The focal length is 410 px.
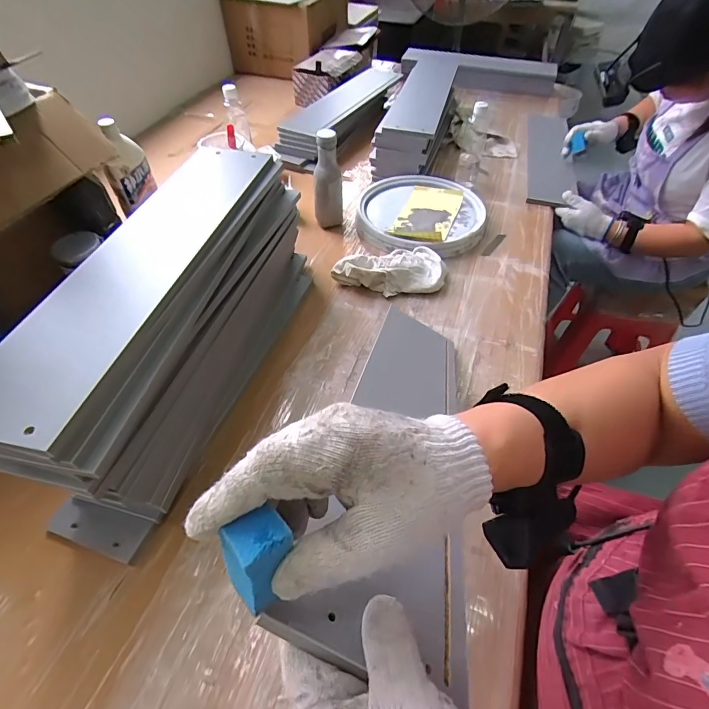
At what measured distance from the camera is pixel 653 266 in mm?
1098

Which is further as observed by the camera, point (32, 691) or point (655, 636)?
point (32, 691)

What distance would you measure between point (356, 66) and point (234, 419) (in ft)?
5.157

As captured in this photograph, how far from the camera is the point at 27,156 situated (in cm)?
69.9

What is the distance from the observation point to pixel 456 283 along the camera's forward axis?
85.9 cm

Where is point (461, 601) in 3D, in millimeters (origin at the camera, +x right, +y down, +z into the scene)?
(69, 159, 260)

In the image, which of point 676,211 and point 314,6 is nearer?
point 676,211

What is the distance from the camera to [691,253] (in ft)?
3.316

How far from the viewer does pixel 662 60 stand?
0.838m

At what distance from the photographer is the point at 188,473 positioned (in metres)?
0.585

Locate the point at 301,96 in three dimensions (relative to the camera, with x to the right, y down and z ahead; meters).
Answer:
(-0.201, -0.987, 1.597)

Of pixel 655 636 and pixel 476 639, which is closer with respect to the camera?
pixel 655 636

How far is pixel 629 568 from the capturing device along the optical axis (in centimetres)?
34.9

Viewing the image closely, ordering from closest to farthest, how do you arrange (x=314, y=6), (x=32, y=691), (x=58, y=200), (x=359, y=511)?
(x=359, y=511) → (x=32, y=691) → (x=58, y=200) → (x=314, y=6)

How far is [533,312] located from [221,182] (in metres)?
0.633

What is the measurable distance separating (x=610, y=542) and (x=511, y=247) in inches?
28.35

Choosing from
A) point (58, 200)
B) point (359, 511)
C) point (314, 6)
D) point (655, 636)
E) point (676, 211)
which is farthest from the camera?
point (314, 6)

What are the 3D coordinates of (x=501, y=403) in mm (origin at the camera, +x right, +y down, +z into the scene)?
(96, 32, 264)

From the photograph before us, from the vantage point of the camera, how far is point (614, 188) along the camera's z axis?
1.286m

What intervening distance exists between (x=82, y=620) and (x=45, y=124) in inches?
31.01

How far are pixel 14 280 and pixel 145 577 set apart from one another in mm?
594

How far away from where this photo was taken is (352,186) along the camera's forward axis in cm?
122.5

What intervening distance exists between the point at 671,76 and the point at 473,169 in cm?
48.2
